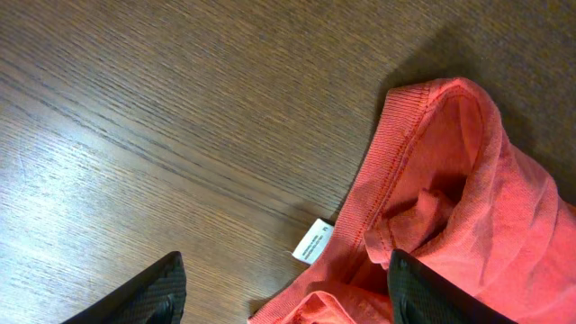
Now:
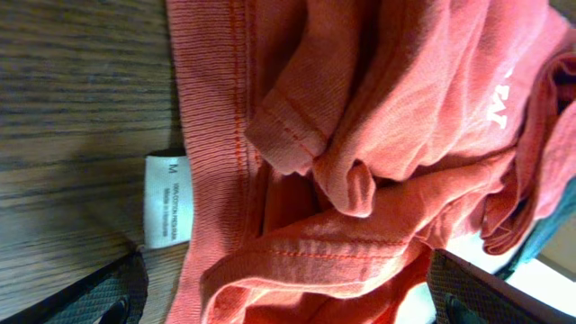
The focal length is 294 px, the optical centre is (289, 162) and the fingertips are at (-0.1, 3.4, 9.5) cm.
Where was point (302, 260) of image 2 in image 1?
[359, 309]
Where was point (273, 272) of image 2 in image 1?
[342, 302]
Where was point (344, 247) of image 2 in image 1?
[385, 321]
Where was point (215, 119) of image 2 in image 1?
[355, 218]
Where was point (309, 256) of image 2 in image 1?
[363, 310]
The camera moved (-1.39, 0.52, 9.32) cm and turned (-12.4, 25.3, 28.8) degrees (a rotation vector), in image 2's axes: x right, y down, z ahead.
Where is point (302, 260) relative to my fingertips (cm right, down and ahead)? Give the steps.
Same point in image 1: (359, 309)
Lens distortion: small
Without the rotation = (359, 309) rotated by (12.4, -25.3, -28.8) degrees = (272, 218)
Disparity in y = 218 - 260 = -42 px
Pixels from centre = 218 - 162 = 56 px
Depth = (focal length * move down - pixels from centre * move ahead) / disparity = (294 * 0.52 - 56 * 9.32) / (-42) = (152.88 - 521.92) / (-42) = -369.04 / (-42) = 8.8 cm
Right of the camera = (x - centre x) * depth / focal length = (302 - 289) * 8.8 / 294 = 0.4 cm
Down from the camera = (y - centre y) * depth / focal length = (260 - 162) * 8.8 / 294 = 2.9 cm
From the fingertips = (right, down, depth) - fingertips = (0.4, 2.9, 8.8) - (-0.1, 3.4, 9.5) = (0.5, -0.5, -0.7) cm
Between the fingers? yes
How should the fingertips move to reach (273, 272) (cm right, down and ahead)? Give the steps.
Same point in image 1: (342, 302)
Lens distortion: small
Without the rotation = (342, 302) rotated by (12.4, -25.3, -28.8) degrees = (257, 222)
Disparity in y = 222 - 272 = -50 px
Pixels from centre = 222 - 162 = 60 px
Depth = (focal length * move down - pixels from centre * move ahead) / disparity = (294 * 0.52 - 60 * 9.32) / (-50) = (152.88 - 559.2) / (-50) = -406.32 / (-50) = 8.1 cm
Right of the camera = (x - centre x) * depth / focal length = (273 - 289) * 8.1 / 294 = -0.4 cm
Down from the camera = (y - centre y) * depth / focal length = (272 - 162) * 8.1 / 294 = 3.0 cm
From the fingertips = (right, down, depth) - fingertips = (-0.4, 3.0, 8.1) - (-0.1, 3.4, 9.5) = (-0.3, -0.4, -1.4) cm
Between the fingers? yes
